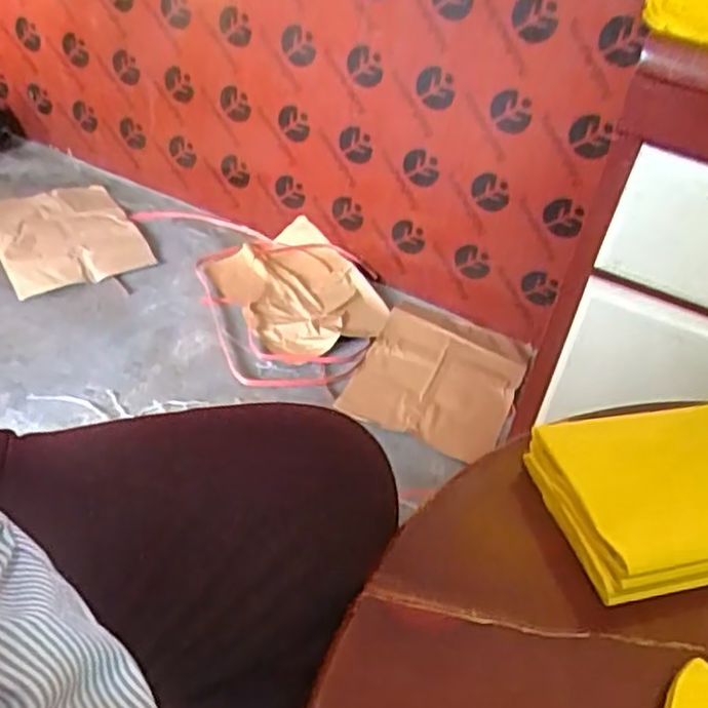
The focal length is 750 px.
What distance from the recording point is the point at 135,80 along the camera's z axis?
1.559m

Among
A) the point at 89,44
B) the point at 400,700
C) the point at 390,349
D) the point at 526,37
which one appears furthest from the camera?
the point at 89,44

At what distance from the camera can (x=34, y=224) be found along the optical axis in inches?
62.50

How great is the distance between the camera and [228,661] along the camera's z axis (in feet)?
1.300

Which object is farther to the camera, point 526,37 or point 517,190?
point 517,190

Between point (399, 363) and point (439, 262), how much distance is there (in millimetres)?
236

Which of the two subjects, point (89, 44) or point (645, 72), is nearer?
point (645, 72)

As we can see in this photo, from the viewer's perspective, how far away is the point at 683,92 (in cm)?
58.4

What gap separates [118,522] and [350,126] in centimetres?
108.9

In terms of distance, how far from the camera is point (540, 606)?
447 mm

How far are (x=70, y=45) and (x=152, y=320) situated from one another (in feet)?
2.213

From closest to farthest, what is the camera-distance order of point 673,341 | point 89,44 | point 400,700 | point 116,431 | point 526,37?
1. point 400,700
2. point 116,431
3. point 673,341
4. point 526,37
5. point 89,44

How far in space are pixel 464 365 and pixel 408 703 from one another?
100.3 centimetres

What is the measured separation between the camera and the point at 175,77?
1512 millimetres

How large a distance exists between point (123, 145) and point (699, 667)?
1613 millimetres

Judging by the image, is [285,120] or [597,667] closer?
[597,667]

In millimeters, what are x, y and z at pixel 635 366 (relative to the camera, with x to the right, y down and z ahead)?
(287, 13, 766)

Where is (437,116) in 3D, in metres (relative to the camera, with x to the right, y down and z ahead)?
(0.145, -0.412, 1.302)

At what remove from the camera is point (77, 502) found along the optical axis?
408 mm

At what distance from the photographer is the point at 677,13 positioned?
0.609 m

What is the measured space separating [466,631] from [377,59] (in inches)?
40.83

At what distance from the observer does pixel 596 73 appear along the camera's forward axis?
3.639ft

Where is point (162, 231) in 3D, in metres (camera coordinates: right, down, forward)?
(-0.415, -0.266, 1.629)
